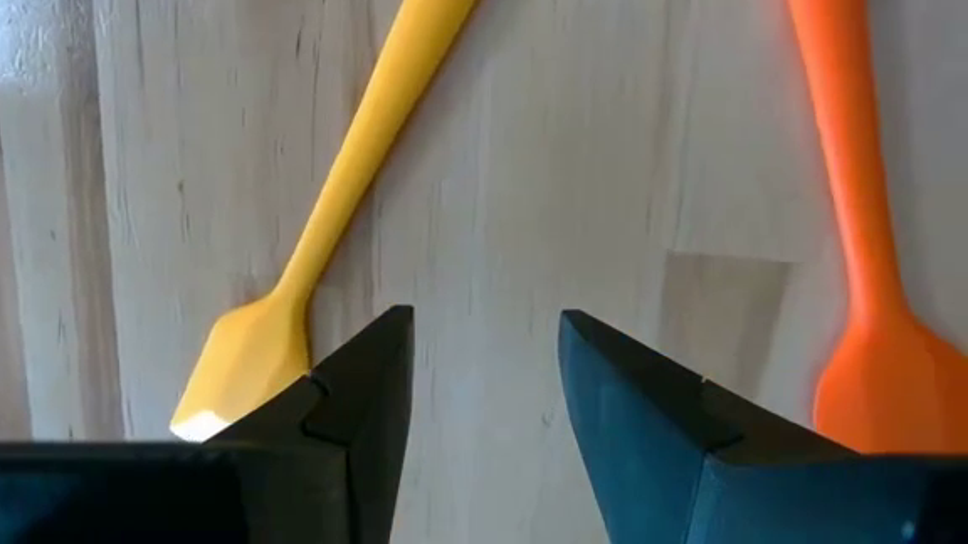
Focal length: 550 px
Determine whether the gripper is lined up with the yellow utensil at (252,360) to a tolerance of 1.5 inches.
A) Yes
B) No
B) No

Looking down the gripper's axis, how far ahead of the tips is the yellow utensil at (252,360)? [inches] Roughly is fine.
2 inches

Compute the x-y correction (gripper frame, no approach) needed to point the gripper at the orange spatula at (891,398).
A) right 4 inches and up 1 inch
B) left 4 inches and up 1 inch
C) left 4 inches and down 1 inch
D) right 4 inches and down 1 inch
D) right 4 inches and down 1 inch

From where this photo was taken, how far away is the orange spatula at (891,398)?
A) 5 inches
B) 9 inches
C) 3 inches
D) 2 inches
A) 5 inches

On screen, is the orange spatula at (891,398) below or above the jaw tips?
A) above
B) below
B) below

